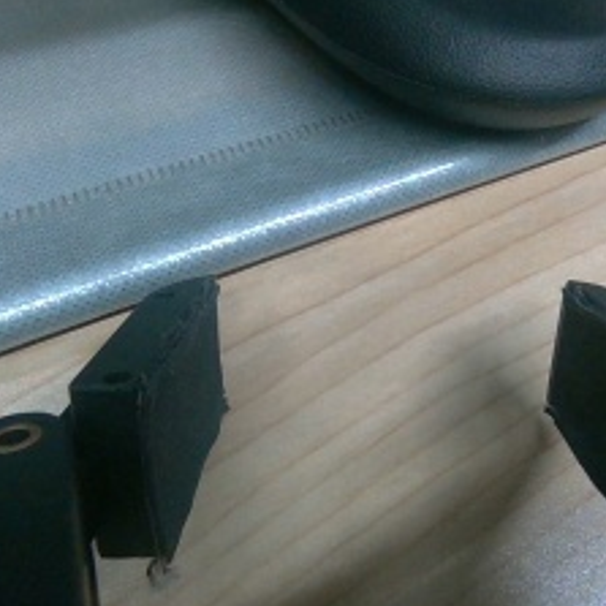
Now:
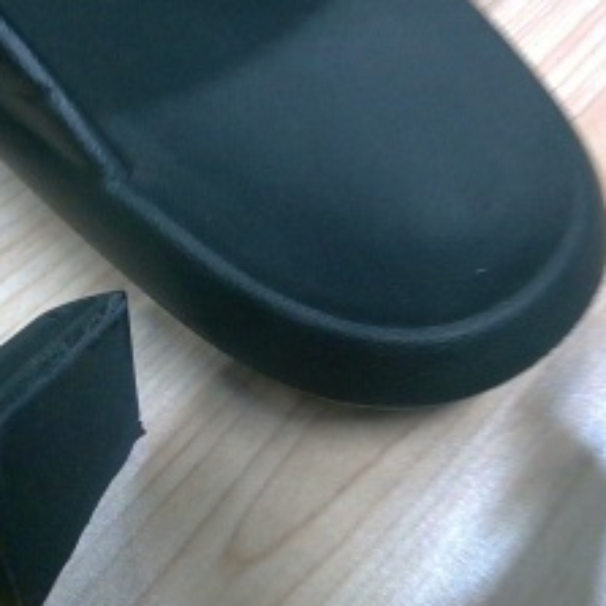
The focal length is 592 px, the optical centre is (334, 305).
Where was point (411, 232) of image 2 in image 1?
out of view
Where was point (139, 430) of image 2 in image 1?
on the gripper
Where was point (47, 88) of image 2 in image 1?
out of view
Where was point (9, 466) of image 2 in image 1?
on the gripper
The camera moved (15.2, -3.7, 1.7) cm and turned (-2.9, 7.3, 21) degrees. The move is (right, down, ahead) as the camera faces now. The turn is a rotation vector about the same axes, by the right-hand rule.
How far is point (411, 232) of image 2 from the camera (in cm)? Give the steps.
Match in image 1: out of view, so can't triangulate
Depth: about 10.5 cm
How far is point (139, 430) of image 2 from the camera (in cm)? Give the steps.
Match in image 1: it moves with the camera, so can't triangulate
Depth: about 10.3 cm
